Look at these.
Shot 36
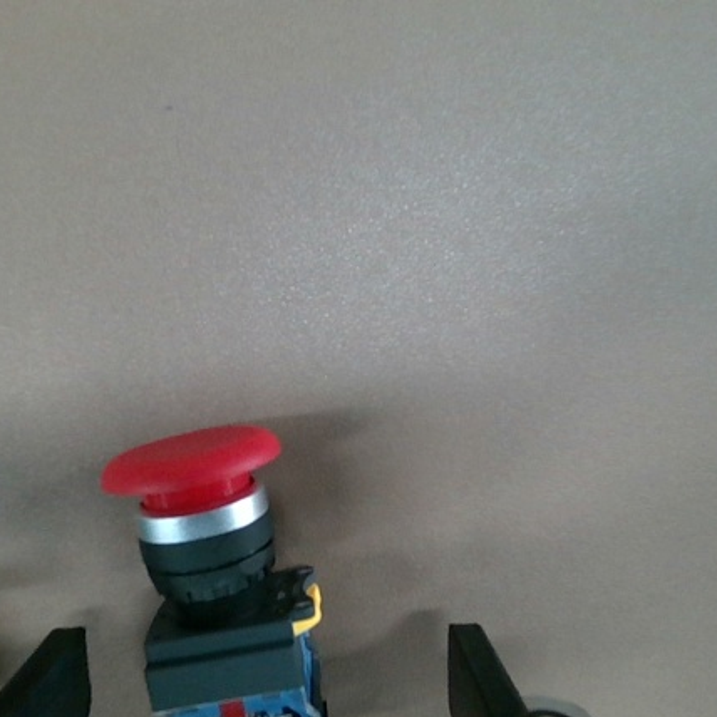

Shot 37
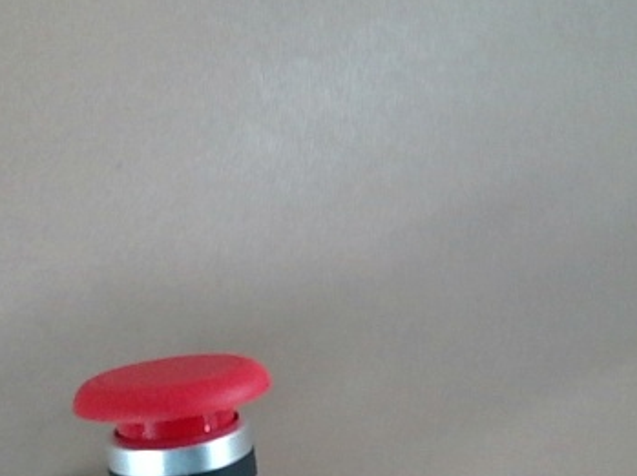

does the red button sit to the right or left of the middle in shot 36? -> left
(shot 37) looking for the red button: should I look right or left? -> left
